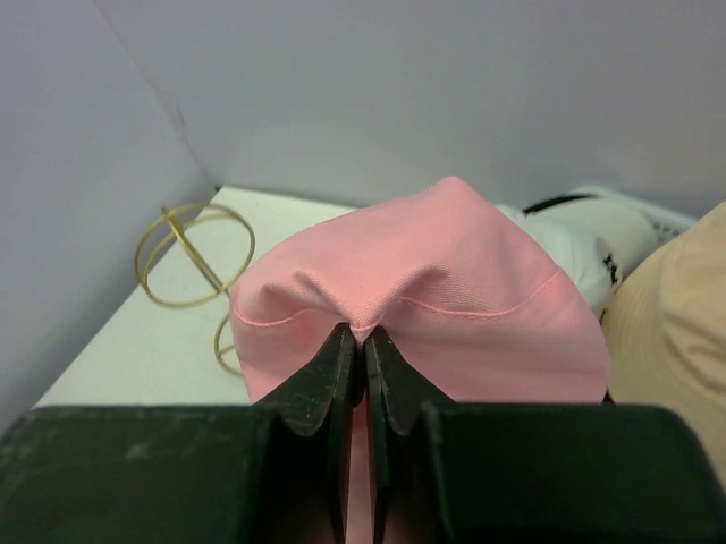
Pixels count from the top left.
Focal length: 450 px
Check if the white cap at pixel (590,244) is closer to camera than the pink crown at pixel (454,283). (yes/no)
No.
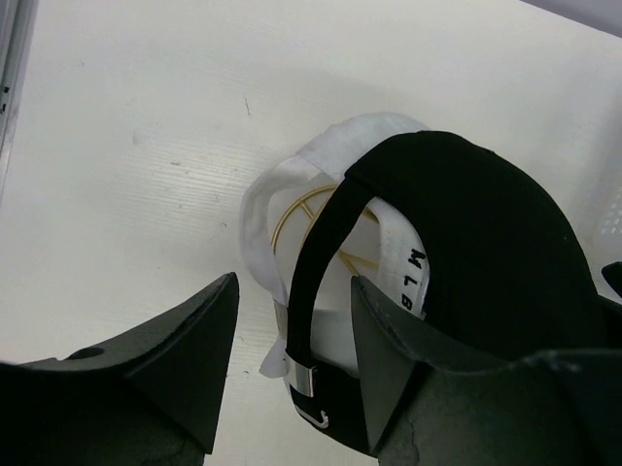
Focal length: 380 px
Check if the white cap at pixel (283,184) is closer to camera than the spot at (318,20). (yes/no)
Yes.
